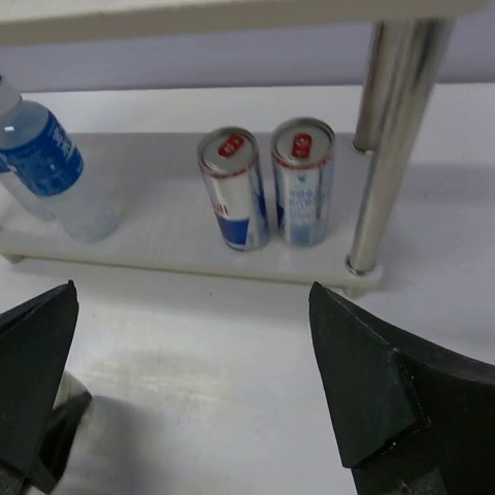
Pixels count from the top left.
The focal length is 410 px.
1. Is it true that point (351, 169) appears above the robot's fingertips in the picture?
Yes
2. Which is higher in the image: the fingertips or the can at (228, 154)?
The can at (228, 154)
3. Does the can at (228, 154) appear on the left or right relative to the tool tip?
Right
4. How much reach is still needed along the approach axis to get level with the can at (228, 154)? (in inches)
7.6 inches
